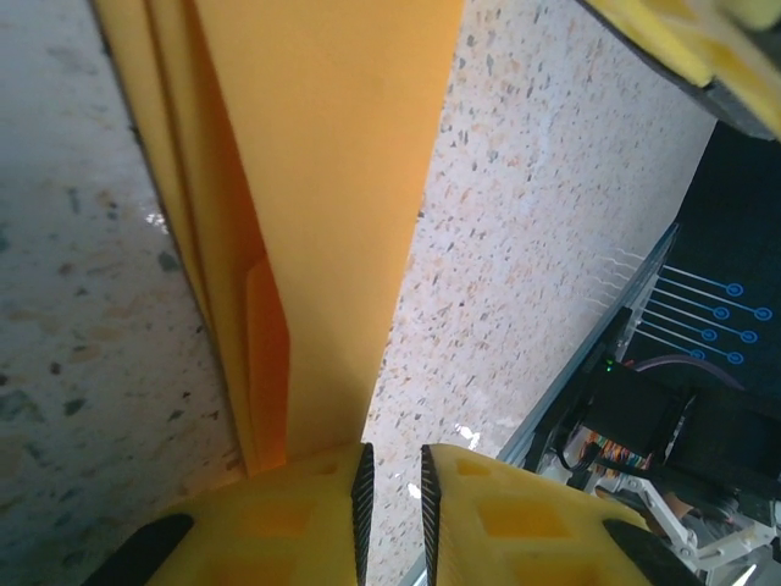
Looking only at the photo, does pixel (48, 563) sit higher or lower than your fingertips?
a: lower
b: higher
a

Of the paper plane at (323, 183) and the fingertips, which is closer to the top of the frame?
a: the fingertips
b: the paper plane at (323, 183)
b

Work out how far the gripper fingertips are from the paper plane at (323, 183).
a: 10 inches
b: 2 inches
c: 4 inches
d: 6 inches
b

